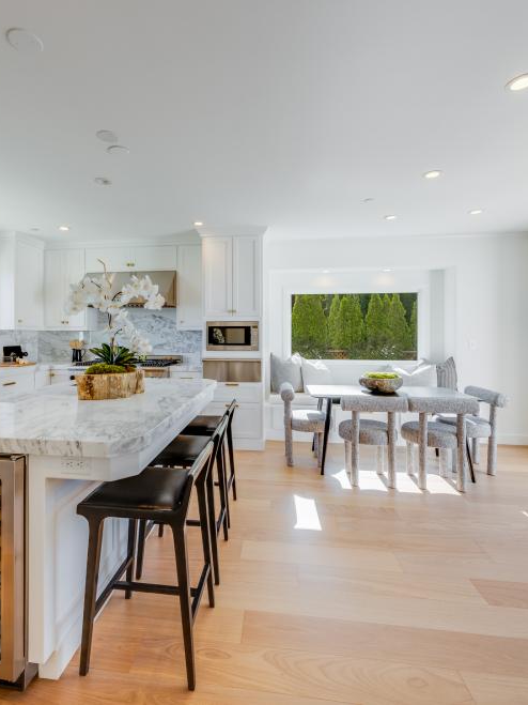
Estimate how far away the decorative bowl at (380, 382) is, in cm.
349.8
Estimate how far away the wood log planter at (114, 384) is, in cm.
207.0
